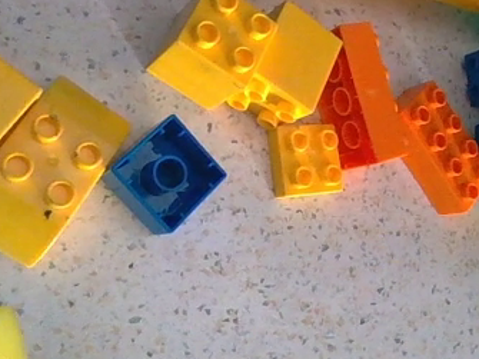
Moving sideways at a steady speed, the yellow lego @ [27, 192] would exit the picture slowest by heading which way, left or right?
right
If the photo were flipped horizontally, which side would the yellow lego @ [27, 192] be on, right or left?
right
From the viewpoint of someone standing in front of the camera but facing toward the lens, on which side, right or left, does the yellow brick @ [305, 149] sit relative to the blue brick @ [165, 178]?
left
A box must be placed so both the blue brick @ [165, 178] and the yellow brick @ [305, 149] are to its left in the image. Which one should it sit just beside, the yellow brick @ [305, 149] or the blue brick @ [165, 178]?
the yellow brick
